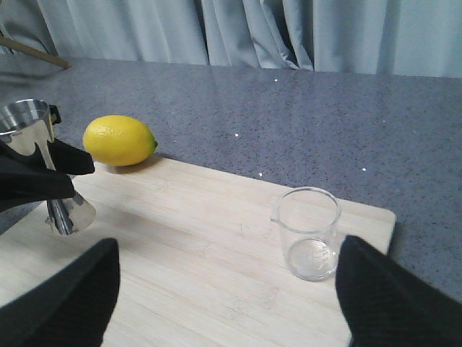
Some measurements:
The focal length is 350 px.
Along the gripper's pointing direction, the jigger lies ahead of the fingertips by 154 mm.
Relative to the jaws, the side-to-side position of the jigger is 148 mm left.
